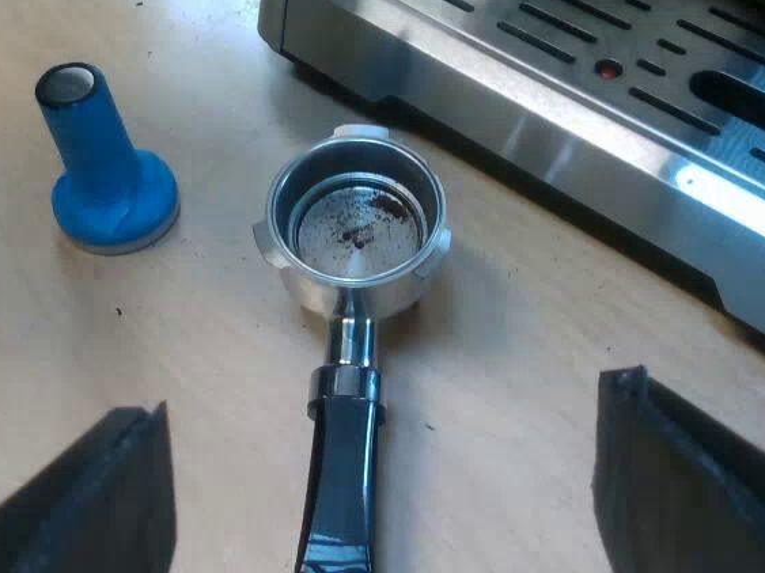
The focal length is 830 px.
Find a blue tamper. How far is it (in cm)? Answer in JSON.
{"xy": [114, 196], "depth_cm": 33.0}
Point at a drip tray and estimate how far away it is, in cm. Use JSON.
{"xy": [616, 67], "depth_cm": 32.5}
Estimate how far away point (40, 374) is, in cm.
31.3
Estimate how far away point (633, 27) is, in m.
0.335
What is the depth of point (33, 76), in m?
0.407
